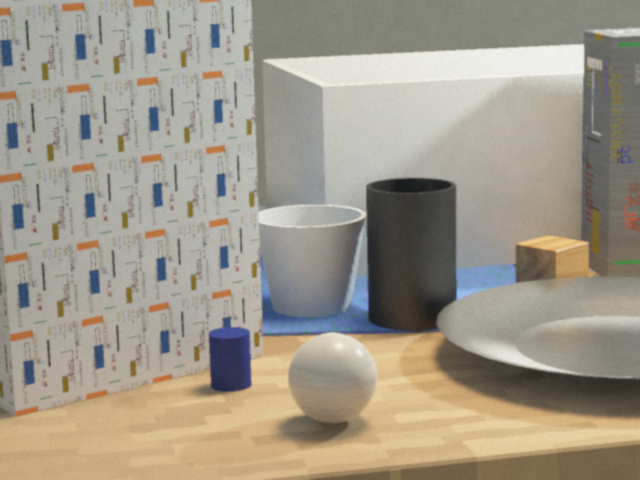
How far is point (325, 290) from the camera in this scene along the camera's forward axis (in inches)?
45.90

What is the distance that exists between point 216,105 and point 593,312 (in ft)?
1.130

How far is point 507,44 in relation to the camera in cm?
452.9

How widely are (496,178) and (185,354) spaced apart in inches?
15.64

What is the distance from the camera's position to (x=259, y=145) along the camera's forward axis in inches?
187.83

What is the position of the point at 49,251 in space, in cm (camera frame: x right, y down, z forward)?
(-17.6, 0.7, 95.8)

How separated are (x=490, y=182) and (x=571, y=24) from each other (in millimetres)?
3278

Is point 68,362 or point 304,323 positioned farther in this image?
point 304,323

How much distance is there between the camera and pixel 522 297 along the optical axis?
3.790ft

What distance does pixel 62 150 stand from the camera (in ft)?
3.123

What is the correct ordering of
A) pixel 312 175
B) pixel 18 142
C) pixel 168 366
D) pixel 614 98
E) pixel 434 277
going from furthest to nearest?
pixel 312 175 > pixel 614 98 > pixel 434 277 > pixel 168 366 > pixel 18 142

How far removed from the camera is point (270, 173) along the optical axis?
1506mm

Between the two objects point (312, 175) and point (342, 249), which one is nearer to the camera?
point (342, 249)

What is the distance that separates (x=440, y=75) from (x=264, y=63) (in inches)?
7.45

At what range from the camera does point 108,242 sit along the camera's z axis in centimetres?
98.4

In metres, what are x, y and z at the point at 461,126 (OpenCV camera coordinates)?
(0.124, -0.100, 1.294)

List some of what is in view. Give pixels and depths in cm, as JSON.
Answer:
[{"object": "cylinder", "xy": [230, 359], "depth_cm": 99.7}, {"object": "ball", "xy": [332, 378], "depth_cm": 90.5}]

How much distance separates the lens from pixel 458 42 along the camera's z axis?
4.560 m
